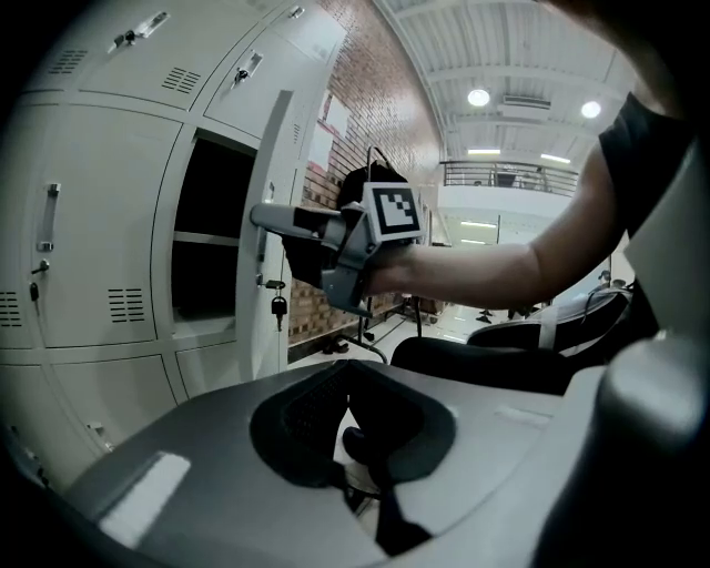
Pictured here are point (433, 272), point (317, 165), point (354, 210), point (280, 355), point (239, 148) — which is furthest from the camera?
point (317, 165)

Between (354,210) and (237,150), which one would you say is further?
(237,150)

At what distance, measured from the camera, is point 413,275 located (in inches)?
7.57

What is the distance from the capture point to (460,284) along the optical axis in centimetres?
18.6

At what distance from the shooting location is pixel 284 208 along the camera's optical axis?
0.160m

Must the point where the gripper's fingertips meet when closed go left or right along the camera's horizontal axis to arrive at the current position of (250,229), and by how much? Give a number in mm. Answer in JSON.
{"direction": "left", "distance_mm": 128}

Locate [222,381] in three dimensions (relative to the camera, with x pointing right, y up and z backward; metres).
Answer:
(-0.323, -0.240, -0.310)

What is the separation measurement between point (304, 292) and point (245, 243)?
2.905ft

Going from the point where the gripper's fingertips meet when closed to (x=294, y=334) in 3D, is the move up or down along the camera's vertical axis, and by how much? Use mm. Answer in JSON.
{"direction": "down", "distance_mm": 282}

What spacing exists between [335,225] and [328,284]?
63 mm

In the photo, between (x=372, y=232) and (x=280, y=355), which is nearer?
(x=372, y=232)

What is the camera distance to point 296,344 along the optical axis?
3.460ft

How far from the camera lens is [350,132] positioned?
1.054 metres

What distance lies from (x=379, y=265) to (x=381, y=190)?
0.082 m

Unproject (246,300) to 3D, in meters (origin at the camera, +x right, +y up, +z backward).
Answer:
(-0.126, -0.020, -0.175)

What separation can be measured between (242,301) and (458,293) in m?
0.262

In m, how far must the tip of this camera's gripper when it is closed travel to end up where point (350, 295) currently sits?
0.083

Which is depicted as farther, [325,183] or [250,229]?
[325,183]

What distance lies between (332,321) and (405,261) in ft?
3.986

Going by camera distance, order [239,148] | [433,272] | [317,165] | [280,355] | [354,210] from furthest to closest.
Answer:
[317,165], [280,355], [239,148], [433,272], [354,210]

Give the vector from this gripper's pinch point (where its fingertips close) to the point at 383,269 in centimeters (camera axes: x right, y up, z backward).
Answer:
(2.5, 6.9, -8.1)

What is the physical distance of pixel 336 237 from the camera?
0.562ft

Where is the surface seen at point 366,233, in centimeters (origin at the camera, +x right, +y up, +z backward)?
(1.1, 4.8, -16.0)

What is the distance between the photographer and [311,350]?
1183 millimetres

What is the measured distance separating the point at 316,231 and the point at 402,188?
10.5cm

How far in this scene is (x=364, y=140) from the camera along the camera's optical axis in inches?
47.74

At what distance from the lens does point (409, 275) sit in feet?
0.630
